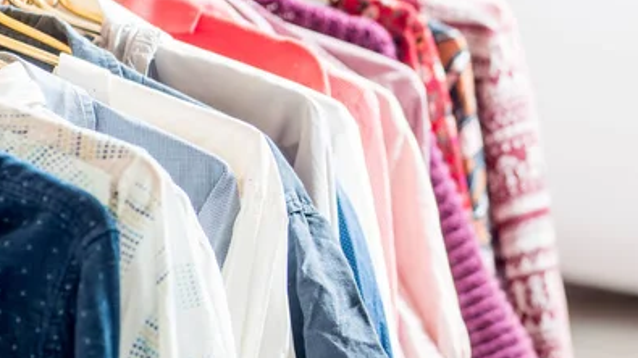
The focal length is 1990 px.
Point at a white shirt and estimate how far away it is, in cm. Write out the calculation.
Location: (289, 129)
Edge pixels: (170, 39), (396, 320)
Size in the image = √((396 − 170)² + (320 − 39)²) = 361 px
Actual size ≈ 37.2 cm
Depth = focal length × actual size ÷ size in the image = 1990 × 37.2 ÷ 361 = 205.1 cm
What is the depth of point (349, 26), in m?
2.382
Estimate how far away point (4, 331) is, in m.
1.620
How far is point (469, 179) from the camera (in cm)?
248.4
